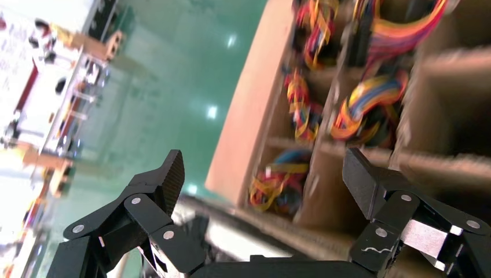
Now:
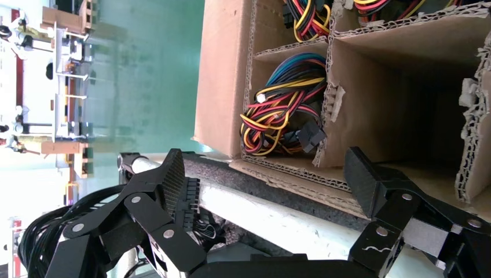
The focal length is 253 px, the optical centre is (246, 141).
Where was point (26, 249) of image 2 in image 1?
hidden
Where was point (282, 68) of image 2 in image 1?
[283, 155]
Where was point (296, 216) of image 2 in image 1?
[277, 253]
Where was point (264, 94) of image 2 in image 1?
[269, 169]
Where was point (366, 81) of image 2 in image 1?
[335, 174]
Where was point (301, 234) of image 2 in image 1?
hidden
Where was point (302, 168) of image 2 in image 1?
[285, 223]
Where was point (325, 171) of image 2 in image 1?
[299, 228]
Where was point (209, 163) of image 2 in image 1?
[211, 207]
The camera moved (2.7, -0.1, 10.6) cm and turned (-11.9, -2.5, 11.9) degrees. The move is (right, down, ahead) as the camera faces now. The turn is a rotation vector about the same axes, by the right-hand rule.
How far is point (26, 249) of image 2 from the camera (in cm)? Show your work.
Match in image 1: hidden, so can't triangulate
Depth by eye ~ 20.7 cm
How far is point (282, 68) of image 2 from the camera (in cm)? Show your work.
Match in image 1: (283, 155)
Lens distortion: small
Corrected for the turn = (283, 155) rotated by (11.9, 2.5, -11.9) degrees = (292, 93)
Disparity in y = 93 - 68 = 25 px
Pixels from centre = 93 - 141 = -48 px
Depth = (focal length * move down - pixels from centre * move ahead) / disparity = (253 * (-0.1) - (-48) * 10.6) / 25 = (-25.3 - (-508.8)) / 25 = 483.5 / 25 = 19.3 cm
